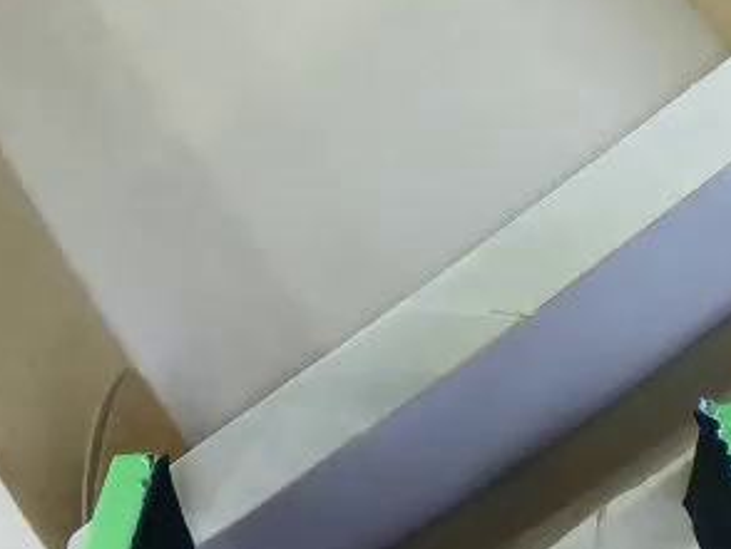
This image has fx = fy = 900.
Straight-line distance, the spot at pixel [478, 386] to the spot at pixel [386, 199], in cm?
The vector from the spot at pixel [478, 386] to the spot at pixel [386, 199] has a length of 5.6 cm.

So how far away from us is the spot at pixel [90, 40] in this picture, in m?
In this image, the depth of the spot at pixel [90, 40] is roughly 0.254 m.

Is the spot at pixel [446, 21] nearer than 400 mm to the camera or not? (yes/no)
Yes

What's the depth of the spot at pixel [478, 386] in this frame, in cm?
The spot at pixel [478, 386] lies at roughly 23.8 cm from the camera.

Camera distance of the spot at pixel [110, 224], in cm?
The distance from the camera to the spot at pixel [110, 224] is 25.3 cm.

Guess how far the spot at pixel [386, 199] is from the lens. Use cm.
The spot at pixel [386, 199] lies at roughly 24.2 cm from the camera.

